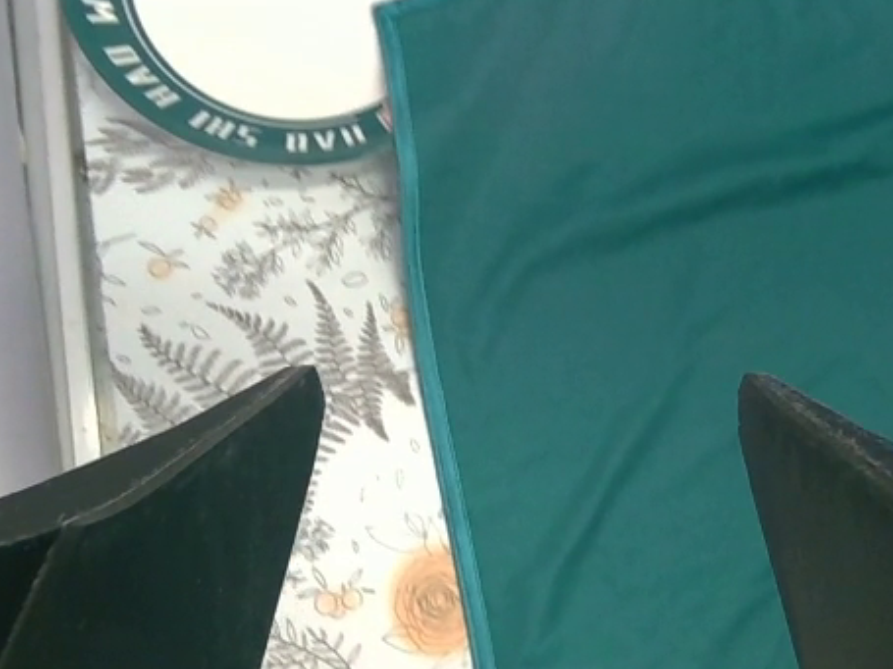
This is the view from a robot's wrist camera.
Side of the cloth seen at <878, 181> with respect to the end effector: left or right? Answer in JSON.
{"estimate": "right"}

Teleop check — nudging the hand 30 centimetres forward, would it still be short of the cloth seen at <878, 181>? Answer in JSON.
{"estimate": false}

